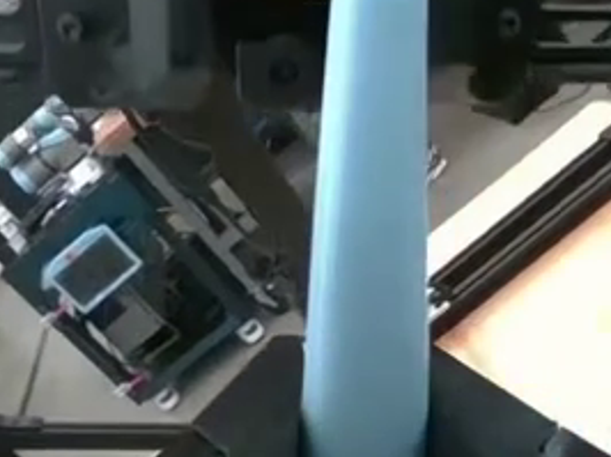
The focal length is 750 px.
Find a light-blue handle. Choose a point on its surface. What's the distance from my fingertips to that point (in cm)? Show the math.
Where the fingertips would meet: pixel (342, 364), depth ≈ 10.9 cm
Light-blue handle: pixel (366, 370), depth ≈ 7.9 cm
Ahead = object depth - fingertip depth = 7.9 - 10.9 = -3.0 cm
Right of the fingertips ≈ 0.0 cm
Down from the fingertips ≈ -0.4 cm
Distance = sqrt(ahead^2 + right^2 + down^2) = sqrt((-3.0)^2 + 0.0^2 + (-0.4)^2) = 3.0 cm
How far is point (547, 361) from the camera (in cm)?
62.7
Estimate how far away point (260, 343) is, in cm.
295.0
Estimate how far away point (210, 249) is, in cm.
298.6
